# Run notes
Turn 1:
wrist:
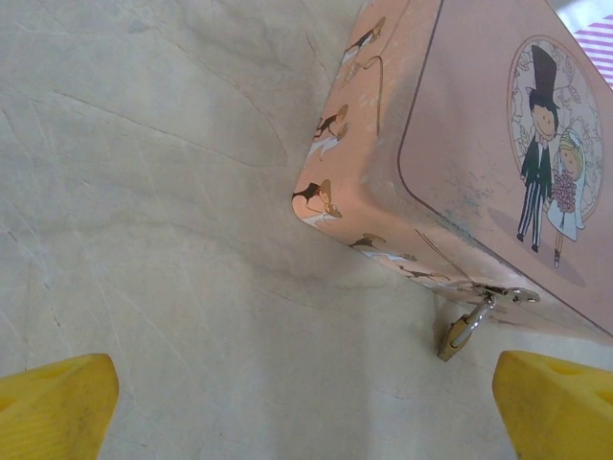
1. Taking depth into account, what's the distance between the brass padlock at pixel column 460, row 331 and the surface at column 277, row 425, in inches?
5.4 inches
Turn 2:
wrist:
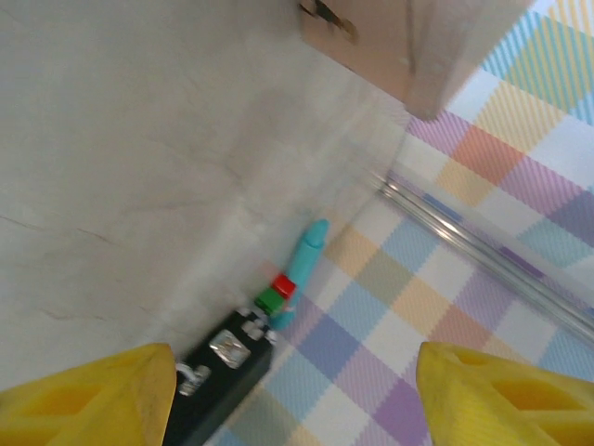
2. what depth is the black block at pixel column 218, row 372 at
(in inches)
16.0 inches
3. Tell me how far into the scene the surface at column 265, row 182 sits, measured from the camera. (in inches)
11.4 inches
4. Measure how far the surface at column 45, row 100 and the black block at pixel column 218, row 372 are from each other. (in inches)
14.0 inches
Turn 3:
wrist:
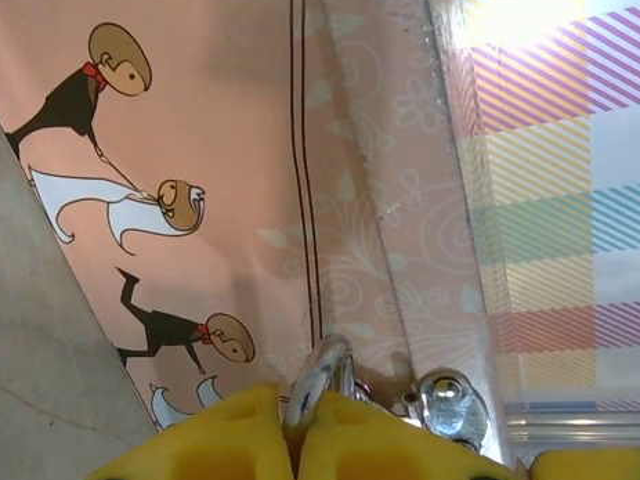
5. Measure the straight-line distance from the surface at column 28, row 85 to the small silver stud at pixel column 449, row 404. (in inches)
3.9 inches
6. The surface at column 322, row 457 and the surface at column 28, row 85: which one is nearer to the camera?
The surface at column 322, row 457
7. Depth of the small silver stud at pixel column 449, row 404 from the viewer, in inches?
4.2 inches
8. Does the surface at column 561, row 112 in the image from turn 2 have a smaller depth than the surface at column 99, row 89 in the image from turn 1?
No
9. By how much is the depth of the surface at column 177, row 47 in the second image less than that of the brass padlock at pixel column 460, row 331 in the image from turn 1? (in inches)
4.5 inches
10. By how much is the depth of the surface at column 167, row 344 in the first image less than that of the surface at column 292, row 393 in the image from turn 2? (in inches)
18.4 inches
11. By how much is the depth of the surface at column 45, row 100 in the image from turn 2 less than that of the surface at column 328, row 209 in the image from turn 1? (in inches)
3.3 inches
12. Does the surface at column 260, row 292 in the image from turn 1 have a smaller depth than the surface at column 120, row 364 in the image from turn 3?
No
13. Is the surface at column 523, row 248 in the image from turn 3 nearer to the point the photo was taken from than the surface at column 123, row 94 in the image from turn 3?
No
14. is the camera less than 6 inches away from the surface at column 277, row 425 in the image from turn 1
No
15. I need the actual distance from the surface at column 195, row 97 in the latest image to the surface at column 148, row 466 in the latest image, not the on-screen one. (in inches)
2.2 inches
